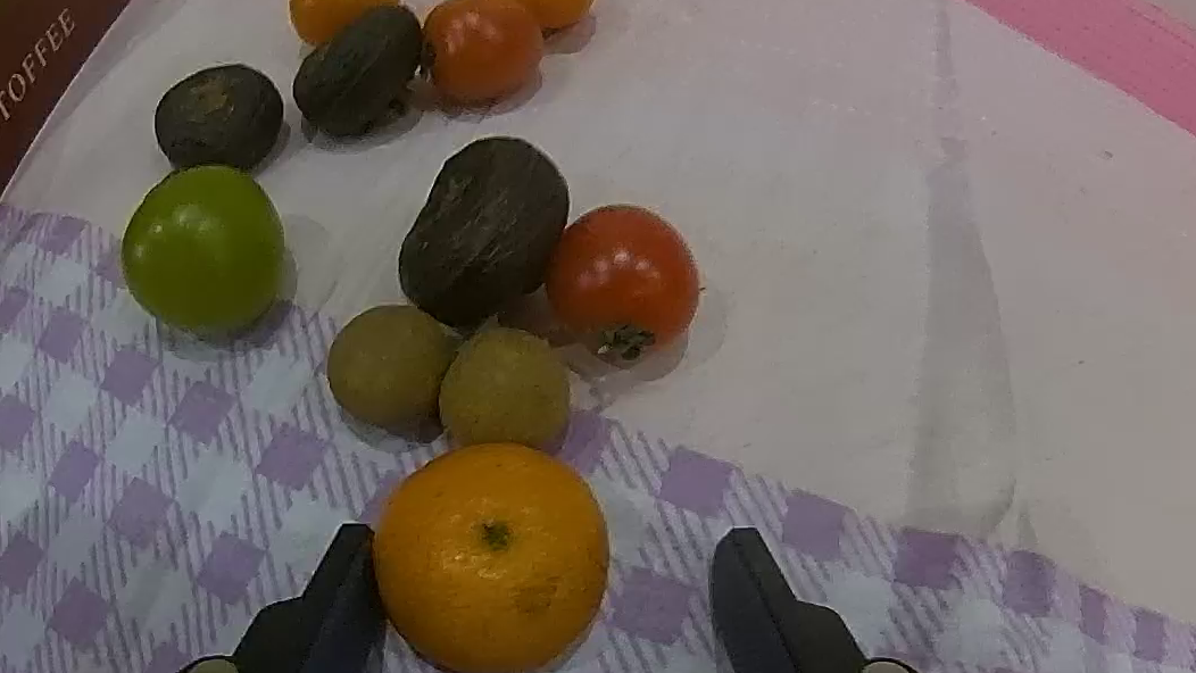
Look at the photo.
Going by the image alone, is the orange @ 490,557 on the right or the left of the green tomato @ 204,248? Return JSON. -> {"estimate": "right"}
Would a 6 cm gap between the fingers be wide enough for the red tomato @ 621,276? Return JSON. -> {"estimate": true}
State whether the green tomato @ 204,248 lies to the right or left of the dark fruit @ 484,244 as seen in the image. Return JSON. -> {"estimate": "left"}
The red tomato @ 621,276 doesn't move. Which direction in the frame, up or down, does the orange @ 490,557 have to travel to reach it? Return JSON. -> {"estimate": "up"}
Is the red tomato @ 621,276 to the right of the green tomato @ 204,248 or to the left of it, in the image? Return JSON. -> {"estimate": "right"}
